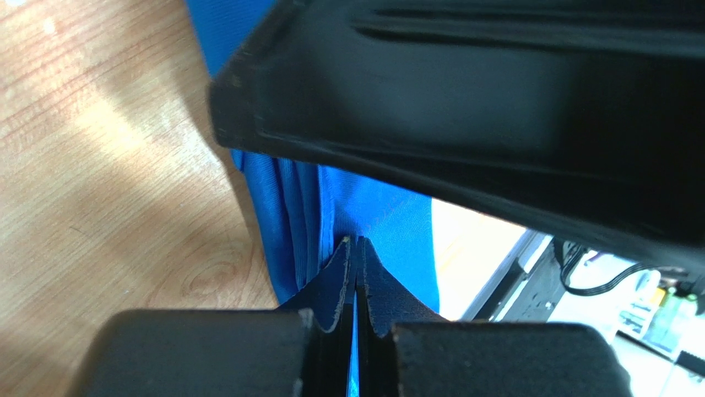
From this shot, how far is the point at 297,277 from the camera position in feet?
0.442

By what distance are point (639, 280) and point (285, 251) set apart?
87.0cm

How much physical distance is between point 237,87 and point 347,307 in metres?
0.051

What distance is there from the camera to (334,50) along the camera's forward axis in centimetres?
5.5

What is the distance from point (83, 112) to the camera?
86 mm

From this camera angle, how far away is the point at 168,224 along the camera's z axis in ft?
0.351

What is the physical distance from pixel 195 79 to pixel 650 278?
93.1 centimetres

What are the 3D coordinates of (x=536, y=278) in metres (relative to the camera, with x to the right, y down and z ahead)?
(0.164, 0.070, 0.326)

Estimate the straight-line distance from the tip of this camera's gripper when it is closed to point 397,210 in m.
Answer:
0.024

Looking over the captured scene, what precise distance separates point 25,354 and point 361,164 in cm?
10.4

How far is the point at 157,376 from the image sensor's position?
2.9cm

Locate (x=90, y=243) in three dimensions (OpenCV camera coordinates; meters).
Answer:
(-0.072, 0.011, 0.095)

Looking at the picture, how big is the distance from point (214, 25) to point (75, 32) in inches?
1.22

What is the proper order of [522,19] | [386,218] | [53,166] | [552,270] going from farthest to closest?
[552,270] > [386,218] > [53,166] > [522,19]

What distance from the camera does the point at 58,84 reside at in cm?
8.2

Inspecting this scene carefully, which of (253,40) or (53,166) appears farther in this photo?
(53,166)

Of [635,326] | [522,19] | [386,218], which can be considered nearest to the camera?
[522,19]

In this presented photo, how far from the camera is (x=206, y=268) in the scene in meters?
0.119

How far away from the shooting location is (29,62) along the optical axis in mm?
78

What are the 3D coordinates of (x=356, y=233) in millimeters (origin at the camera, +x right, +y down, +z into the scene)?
(0, 13, 146)

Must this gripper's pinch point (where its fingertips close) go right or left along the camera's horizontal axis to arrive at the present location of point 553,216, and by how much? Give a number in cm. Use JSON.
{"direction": "right", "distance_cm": 2.7}

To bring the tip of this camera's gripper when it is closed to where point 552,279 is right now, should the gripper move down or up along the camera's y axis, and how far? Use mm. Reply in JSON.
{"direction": "down", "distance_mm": 57}

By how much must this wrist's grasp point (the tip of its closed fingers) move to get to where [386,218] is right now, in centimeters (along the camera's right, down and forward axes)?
(1.3, -1.2, 0.1)

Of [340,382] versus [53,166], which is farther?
[53,166]

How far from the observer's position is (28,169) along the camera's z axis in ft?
0.272

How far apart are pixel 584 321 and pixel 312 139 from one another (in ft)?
1.921

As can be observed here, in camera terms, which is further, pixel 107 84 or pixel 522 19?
pixel 107 84
